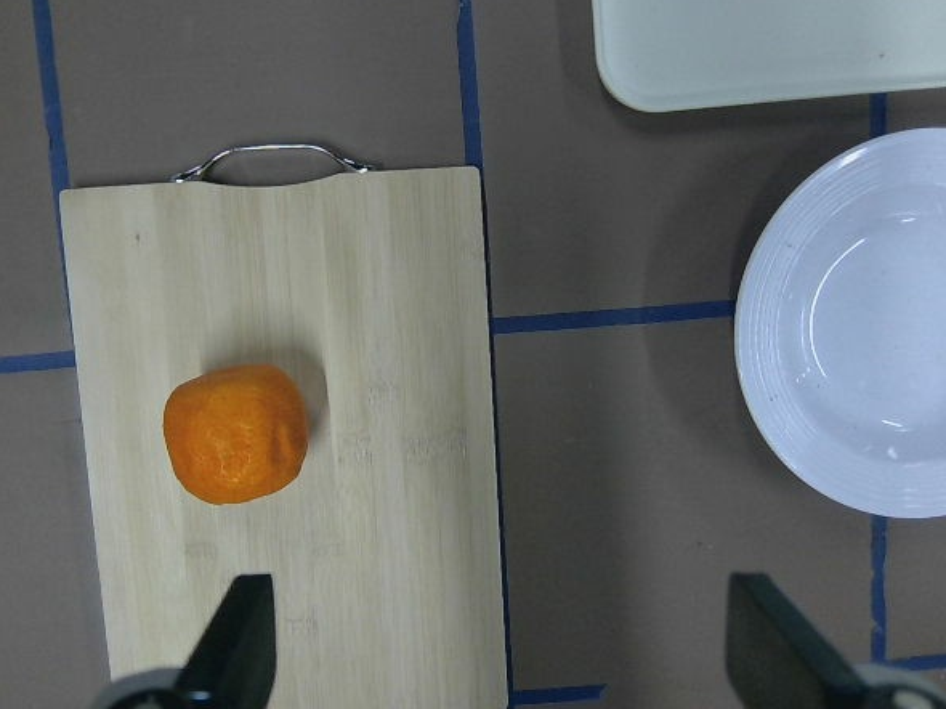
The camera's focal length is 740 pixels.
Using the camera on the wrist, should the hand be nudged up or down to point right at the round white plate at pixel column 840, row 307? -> up
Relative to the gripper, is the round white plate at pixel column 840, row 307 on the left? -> no
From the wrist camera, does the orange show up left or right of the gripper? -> left
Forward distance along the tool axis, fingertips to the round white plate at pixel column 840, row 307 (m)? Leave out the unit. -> 0.290
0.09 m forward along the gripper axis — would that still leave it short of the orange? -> yes
